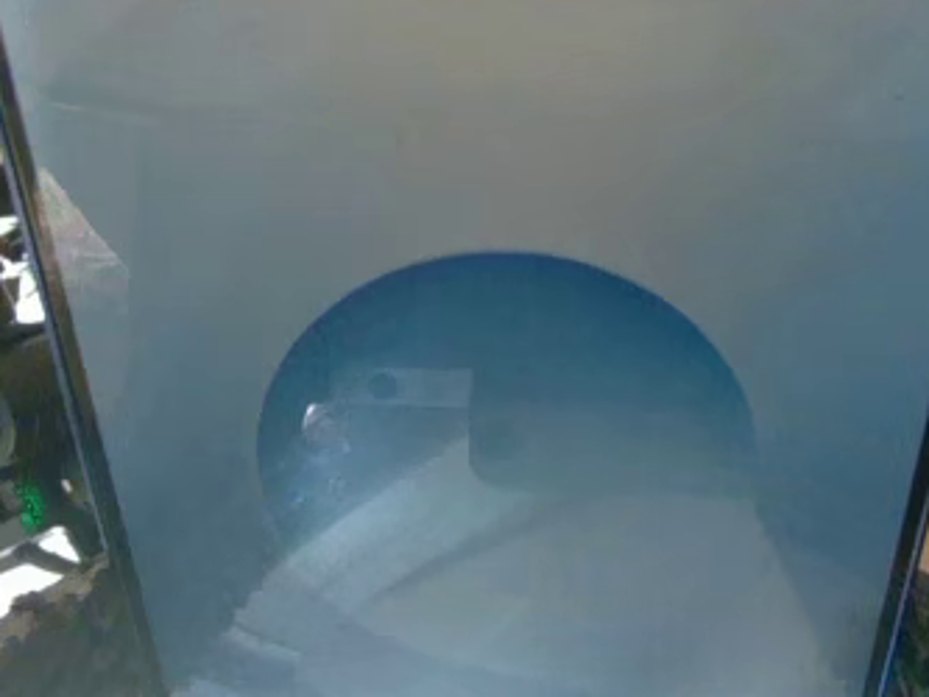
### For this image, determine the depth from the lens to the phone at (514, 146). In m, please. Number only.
0.07

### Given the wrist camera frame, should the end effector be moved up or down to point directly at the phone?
up

